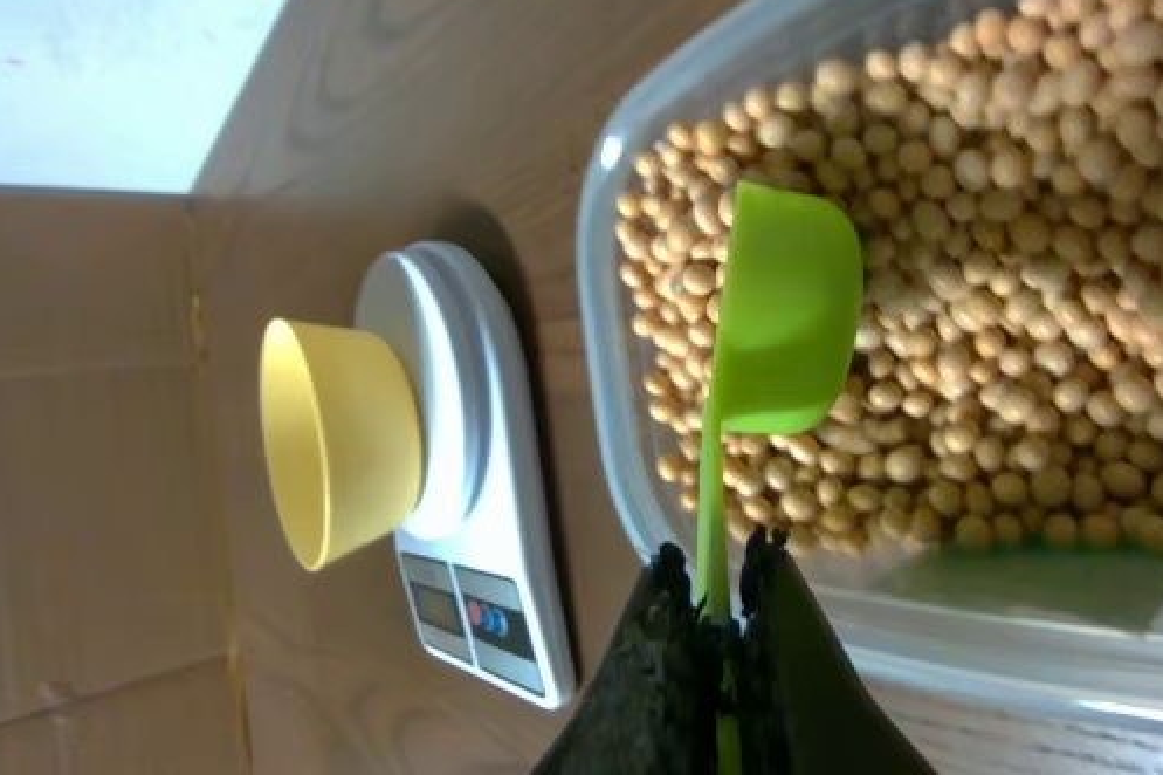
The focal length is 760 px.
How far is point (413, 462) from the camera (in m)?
0.345
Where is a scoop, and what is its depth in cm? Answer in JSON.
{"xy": [789, 298], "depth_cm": 12.1}
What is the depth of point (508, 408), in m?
0.329
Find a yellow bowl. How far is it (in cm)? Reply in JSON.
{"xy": [342, 443], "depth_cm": 31.7}
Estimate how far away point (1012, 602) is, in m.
0.118
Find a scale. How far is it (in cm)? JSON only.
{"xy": [473, 532], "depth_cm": 35.6}
